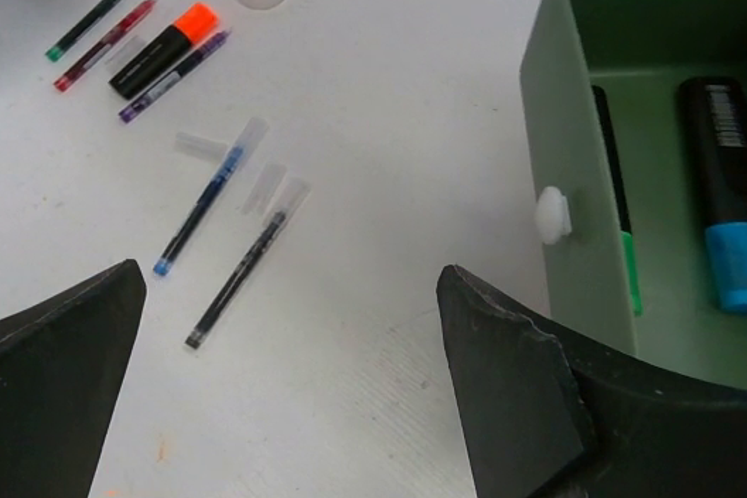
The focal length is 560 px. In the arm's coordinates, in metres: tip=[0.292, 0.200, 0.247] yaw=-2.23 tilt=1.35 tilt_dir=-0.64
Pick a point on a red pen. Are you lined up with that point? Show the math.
Red pen: at (145, 9)
Where the gripper would land, going straight down: (325, 400)
Offset right in the picture ~ -0.160 m
Offset up in the picture ~ 0.328 m
Picture right, in the arm's axes = (cos(yaw), sin(yaw)) = (cos(-2.23), sin(-2.23)) = (-0.612, -0.790)
Picture up, in the arm's axes = (-sin(yaw), cos(yaw)) = (0.790, -0.612)
Move = offset right * picture right + offset up * picture up = -0.160 * (-0.612, -0.790) + 0.328 * (0.790, -0.612) = (0.357, -0.074) m
Target = tip + move = (0.292, 0.200) + (0.357, -0.074) = (0.649, 0.126) m
Distance to move = sqrt(0.357**2 + (-0.074)**2) = 0.365 m
Lined up (within 0.02 m)? 0.365 >= 0.02, so no
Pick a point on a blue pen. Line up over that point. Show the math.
Blue pen: at (258, 129)
Where the gripper would land, going straight down: (325, 400)
Offset right in the picture ~ -0.053 m
Offset up in the picture ~ 0.201 m
Picture right, in the arm's axes = (cos(yaw), sin(yaw)) = (cos(-2.23), sin(-2.23)) = (-0.612, -0.790)
Picture up, in the arm's axes = (-sin(yaw), cos(yaw)) = (0.790, -0.612)
Move = offset right * picture right + offset up * picture up = -0.053 * (-0.612, -0.790) + 0.201 * (0.790, -0.612) = (0.191, -0.081) m
Target = tip + move = (0.292, 0.200) + (0.191, -0.081) = (0.483, 0.119) m
Distance to move = sqrt(0.191**2 + (-0.081)**2) = 0.207 m
Already lined up (within 0.02 m)? 0.207 >= 0.02, so no
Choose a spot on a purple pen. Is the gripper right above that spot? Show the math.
Purple pen: at (217, 41)
Where the gripper would land, going straight down: (325, 400)
Offset right in the picture ~ -0.092 m
Offset up in the picture ~ 0.288 m
Picture right, in the arm's axes = (cos(yaw), sin(yaw)) = (cos(-2.23), sin(-2.23)) = (-0.612, -0.790)
Picture up, in the arm's axes = (-sin(yaw), cos(yaw)) = (0.790, -0.612)
Move = offset right * picture right + offset up * picture up = -0.092 * (-0.612, -0.790) + 0.288 * (0.790, -0.612) = (0.284, -0.104) m
Target = tip + move = (0.292, 0.200) + (0.284, -0.104) = (0.576, 0.096) m
Distance to move = sqrt(0.284**2 + (-0.104)**2) = 0.302 m
Lined up (within 0.02 m)? 0.302 >= 0.02, so no
